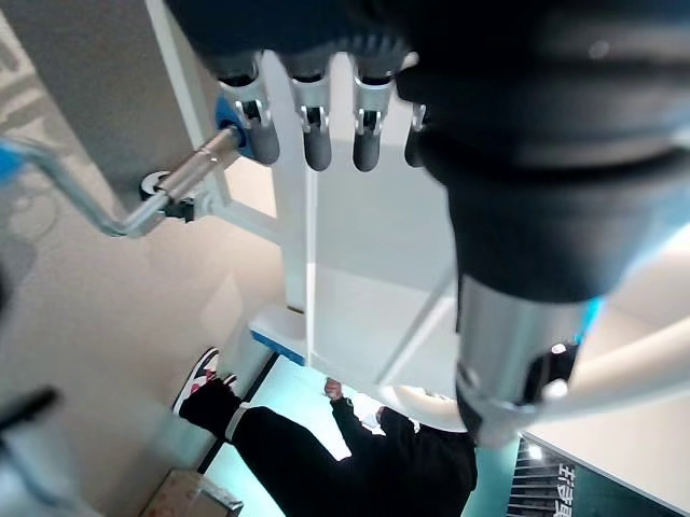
how far away is pixel (47, 113) from the camera in this shot
Give it in mm.
Answer:
473 millimeters
how far away is pixel (502, 367) from the camera in this shot
Give it in mm.
Answer:
82 millimeters
how far away is pixel (126, 26) from the camera in this shot
Give it in mm.
Answer:
493 millimeters
how far away is pixel (419, 298) from the camera in this shot
Give it in mm.
Answer:
291 millimeters
how far away is pixel (152, 175) from the camera in this shot
Give it in mm.
Answer:
625 millimeters
how far away is pixel (107, 97) from the camera in this shot
Give it in mm.
Answer:
518 millimeters
Is pixel (208, 336) less than 700 millimeters out from the lens? Return a boolean.
Answer:
false
